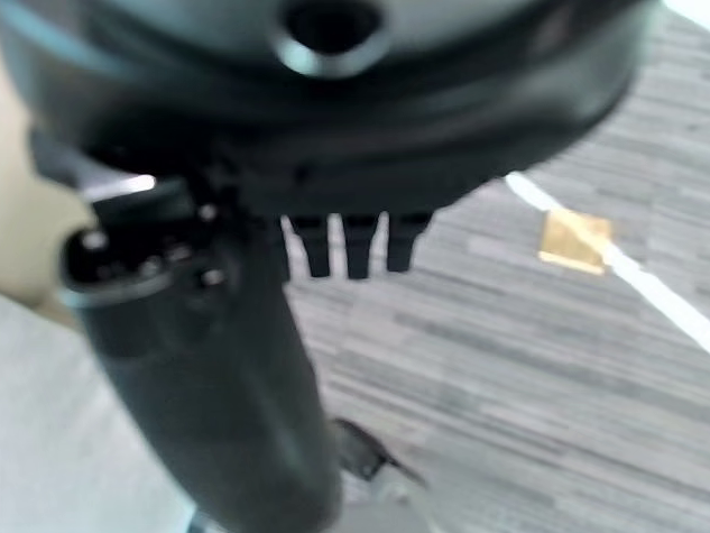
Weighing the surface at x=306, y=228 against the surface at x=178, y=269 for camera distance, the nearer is the surface at x=178, y=269.
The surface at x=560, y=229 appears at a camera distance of 678 millimetres.
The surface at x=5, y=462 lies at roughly 374 millimetres from the camera.
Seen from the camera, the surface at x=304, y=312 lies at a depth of 692 millimetres.
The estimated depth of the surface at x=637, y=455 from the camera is 538 millimetres.
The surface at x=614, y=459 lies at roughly 540 millimetres from the camera.
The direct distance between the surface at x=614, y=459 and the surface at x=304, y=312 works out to 589 millimetres.
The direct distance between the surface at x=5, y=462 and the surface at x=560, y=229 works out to 921 millimetres.
